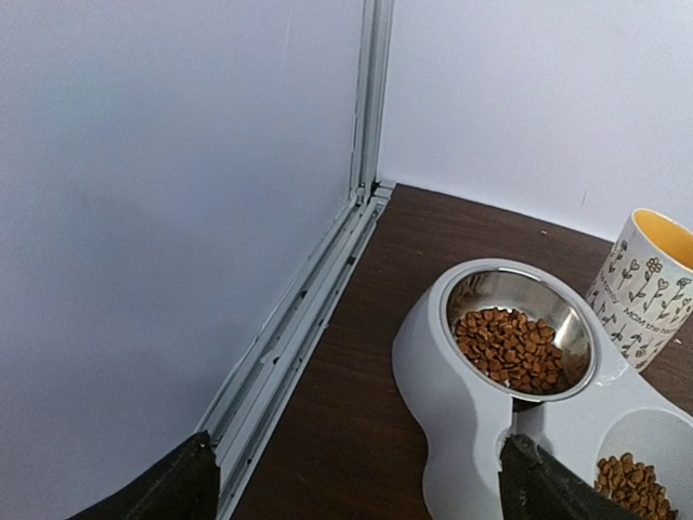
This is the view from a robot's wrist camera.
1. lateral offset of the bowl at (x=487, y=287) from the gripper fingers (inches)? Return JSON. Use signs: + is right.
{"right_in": 3.9}
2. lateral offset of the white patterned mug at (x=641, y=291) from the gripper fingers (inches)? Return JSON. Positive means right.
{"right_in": 7.9}
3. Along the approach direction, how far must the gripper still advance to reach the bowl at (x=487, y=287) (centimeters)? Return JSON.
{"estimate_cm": 17.8}
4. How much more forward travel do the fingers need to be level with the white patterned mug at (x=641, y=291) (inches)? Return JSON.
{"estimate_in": 4.7}
